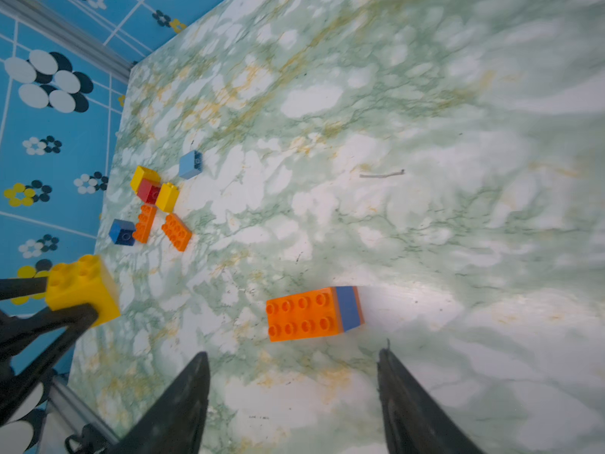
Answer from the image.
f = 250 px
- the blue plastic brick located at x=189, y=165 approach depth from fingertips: 0.320 metres
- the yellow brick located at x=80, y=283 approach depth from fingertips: 0.082 metres
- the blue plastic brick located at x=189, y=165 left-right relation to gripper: left
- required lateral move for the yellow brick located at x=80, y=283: left
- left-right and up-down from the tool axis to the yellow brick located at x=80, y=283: 0.155 metres left, then 0.032 metres down
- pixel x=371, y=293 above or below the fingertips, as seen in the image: above
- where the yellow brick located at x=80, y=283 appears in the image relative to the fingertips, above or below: above
